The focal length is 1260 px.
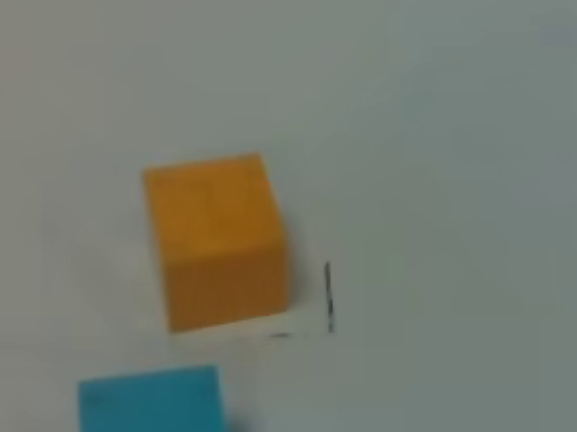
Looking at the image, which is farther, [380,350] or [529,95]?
[529,95]

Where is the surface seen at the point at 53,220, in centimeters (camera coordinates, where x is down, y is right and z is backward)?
(0.2, -8.4, -46.7)

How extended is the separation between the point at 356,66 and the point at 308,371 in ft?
0.502

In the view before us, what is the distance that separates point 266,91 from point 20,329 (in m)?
0.143

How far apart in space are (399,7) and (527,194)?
117 mm

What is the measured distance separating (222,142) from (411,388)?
0.133 m

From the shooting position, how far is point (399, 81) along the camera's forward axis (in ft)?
1.694

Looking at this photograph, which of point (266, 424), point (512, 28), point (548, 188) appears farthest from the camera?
point (512, 28)

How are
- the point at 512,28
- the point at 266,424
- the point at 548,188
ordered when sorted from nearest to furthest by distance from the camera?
the point at 266,424
the point at 548,188
the point at 512,28

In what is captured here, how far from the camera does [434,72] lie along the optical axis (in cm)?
52.0

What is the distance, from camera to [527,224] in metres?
0.463

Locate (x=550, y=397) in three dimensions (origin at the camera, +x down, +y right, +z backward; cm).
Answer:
(6.0, 8.7, -41.2)

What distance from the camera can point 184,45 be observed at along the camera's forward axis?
53.1cm

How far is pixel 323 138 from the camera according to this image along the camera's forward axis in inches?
19.47

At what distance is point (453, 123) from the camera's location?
1.639 feet

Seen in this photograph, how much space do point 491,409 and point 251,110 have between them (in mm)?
163

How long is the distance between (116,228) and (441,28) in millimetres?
169

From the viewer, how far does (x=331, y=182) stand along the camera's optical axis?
47.9cm

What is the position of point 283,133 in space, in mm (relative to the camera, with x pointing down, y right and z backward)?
(-32, -2, -496)

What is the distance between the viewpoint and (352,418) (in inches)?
16.08

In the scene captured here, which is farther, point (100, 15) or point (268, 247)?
point (100, 15)

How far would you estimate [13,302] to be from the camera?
442 mm
